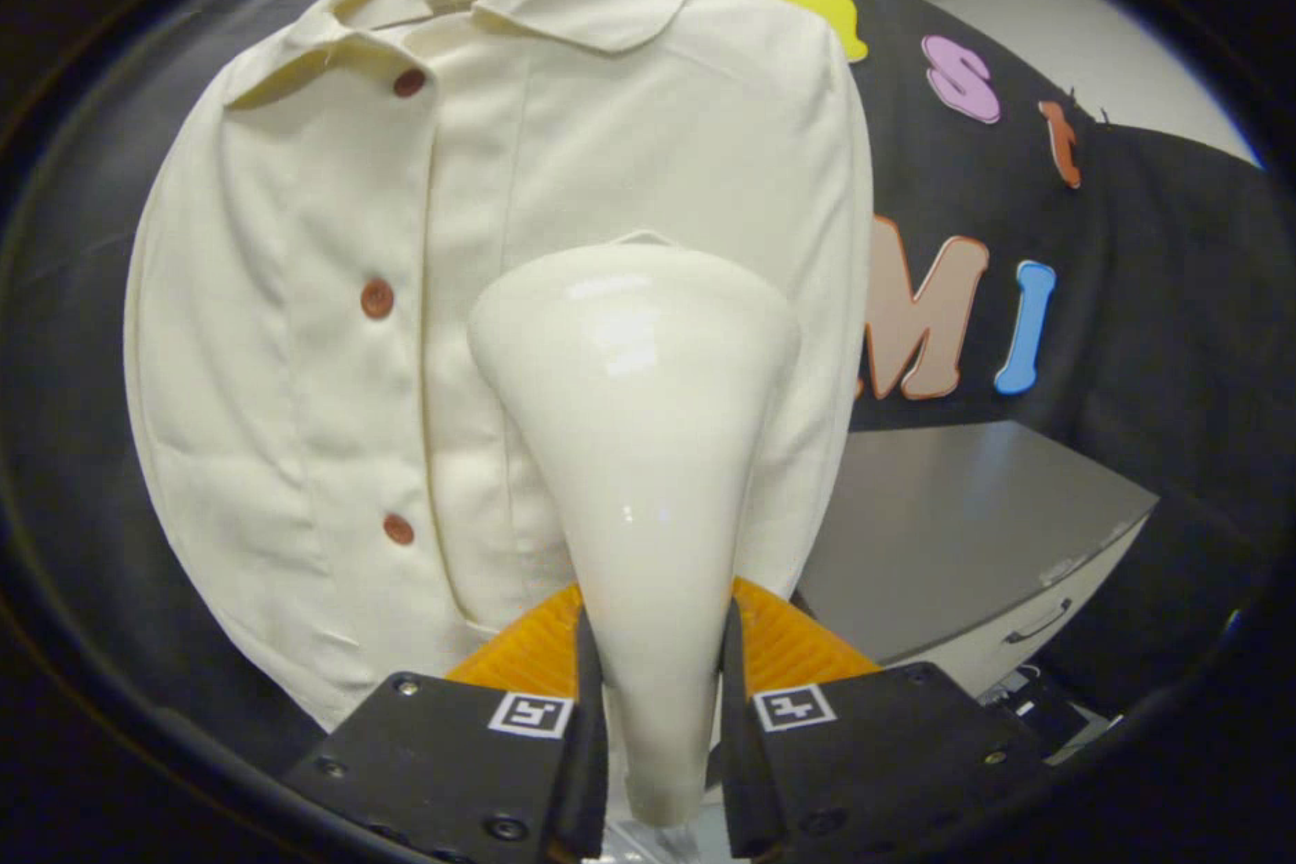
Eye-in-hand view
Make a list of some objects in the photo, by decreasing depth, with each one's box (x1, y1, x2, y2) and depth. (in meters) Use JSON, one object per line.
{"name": "blue letter I", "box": [995, 261, 1056, 395], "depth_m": 0.617}
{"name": "brown letter M", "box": [865, 215, 988, 400], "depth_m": 0.588}

